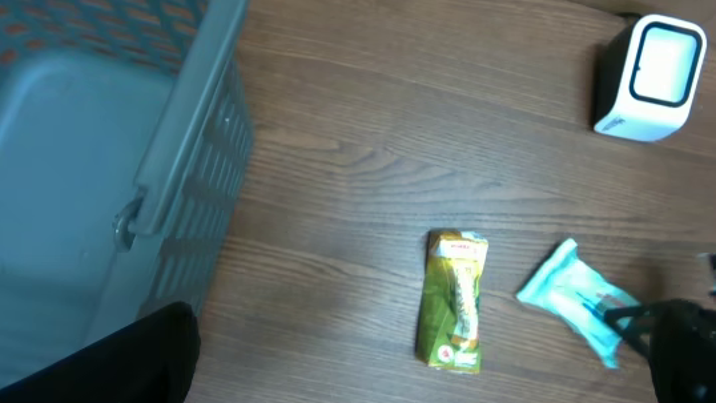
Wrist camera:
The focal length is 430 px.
TCP advance needed to reach the grey plastic shopping basket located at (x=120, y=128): 0.329 m
side shift to align with the grey plastic shopping basket: Left: 0.293 m
